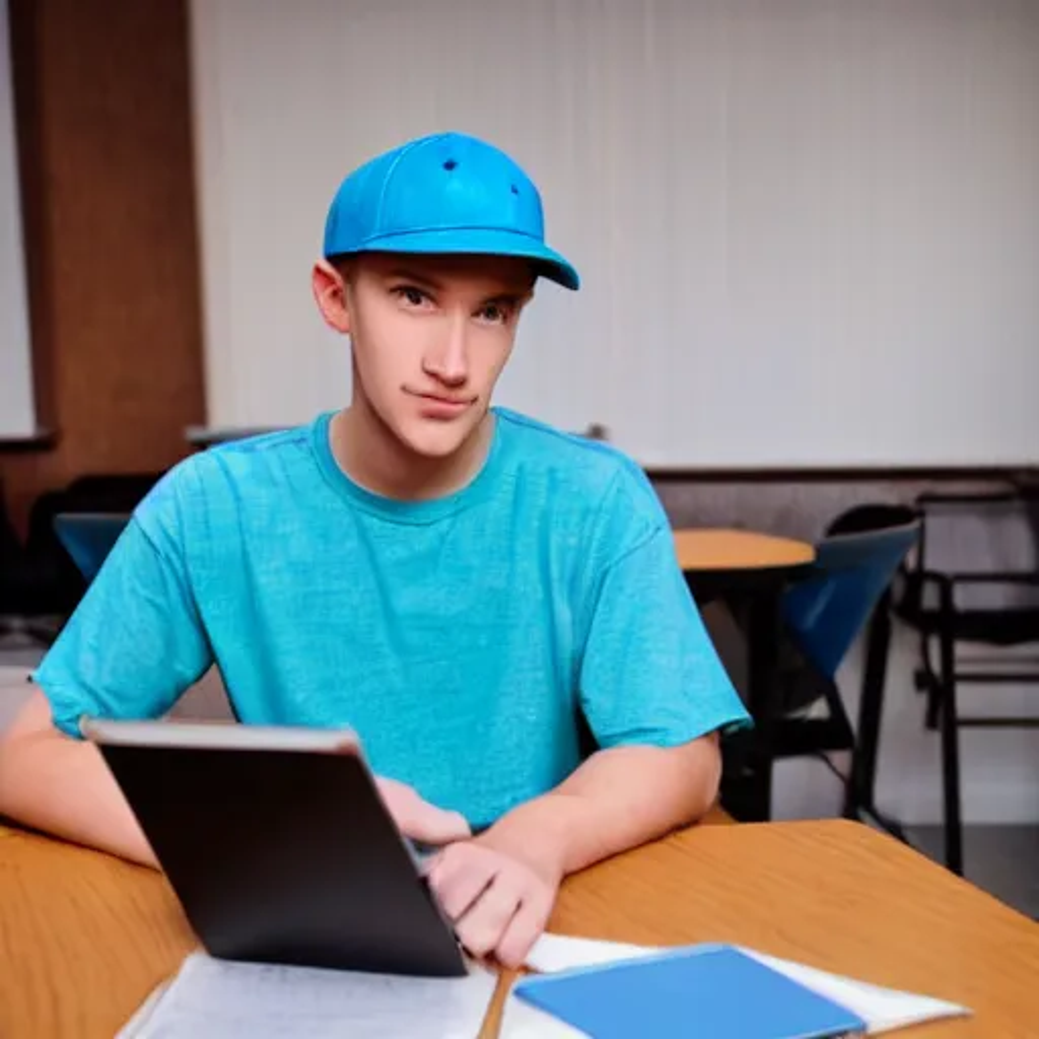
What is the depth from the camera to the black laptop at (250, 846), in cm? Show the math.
Opposite edges: (84, 723), (465, 972)
Physical size across the line of sight: about 23.6 cm
Size in pixels = sqrt((465 - 84)^2 + (972 - 723)^2) = 455 px
Focal length: about 1300 px
Distance from the camera = focal length * physical size / size in pixels = 1300 * 23.6 / 455 = 67.4 cm
